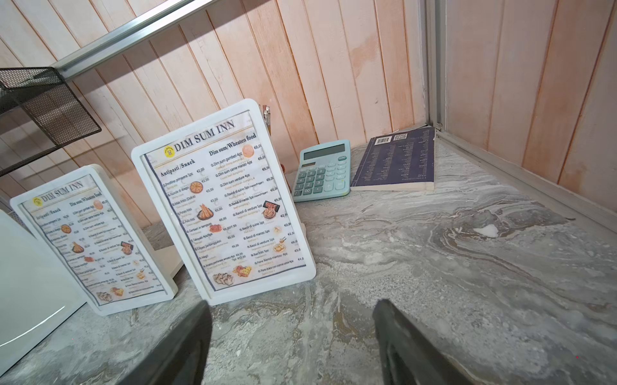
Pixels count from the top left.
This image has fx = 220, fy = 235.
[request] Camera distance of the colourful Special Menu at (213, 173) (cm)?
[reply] About 27 cm from the camera.
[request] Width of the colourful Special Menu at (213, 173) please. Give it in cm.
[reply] About 14 cm.
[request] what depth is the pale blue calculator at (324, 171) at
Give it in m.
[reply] 0.45 m or so.
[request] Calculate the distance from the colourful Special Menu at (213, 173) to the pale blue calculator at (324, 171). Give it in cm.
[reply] Roughly 25 cm in a straight line.
